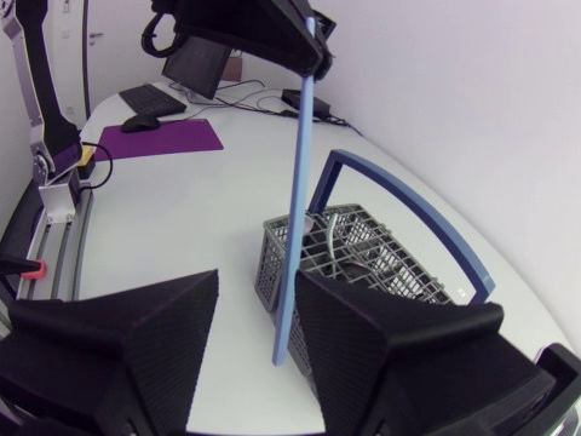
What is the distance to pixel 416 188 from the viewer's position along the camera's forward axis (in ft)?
2.46

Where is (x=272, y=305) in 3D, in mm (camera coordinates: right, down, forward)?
(-21, 112, 338)

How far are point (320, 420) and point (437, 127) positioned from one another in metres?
0.79

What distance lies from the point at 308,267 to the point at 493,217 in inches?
24.63

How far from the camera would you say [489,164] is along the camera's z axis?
0.58 metres

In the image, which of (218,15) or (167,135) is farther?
(167,135)

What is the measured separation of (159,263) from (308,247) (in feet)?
0.75

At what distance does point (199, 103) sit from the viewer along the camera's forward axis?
989 mm

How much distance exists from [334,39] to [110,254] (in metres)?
1.16

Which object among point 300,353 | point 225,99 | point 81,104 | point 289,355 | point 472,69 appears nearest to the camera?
point 300,353

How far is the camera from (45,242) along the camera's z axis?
0.29 meters

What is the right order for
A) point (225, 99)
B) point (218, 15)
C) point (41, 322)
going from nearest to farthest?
point (41, 322) → point (218, 15) → point (225, 99)

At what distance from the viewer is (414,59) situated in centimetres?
70.5

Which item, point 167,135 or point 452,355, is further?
point 167,135

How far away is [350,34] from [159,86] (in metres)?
0.96

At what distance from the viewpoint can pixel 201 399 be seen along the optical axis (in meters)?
0.24

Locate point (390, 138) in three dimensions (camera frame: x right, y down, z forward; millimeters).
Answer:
(354, -271, 891)

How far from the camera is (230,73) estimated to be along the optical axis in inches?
81.19

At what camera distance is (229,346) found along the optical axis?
0.30 meters

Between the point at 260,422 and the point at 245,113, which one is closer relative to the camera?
the point at 260,422

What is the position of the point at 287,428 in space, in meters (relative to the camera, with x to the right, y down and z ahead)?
(0.004, 0.226, 0.232)

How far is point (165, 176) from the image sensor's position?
0.55 metres

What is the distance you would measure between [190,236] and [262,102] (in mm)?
899
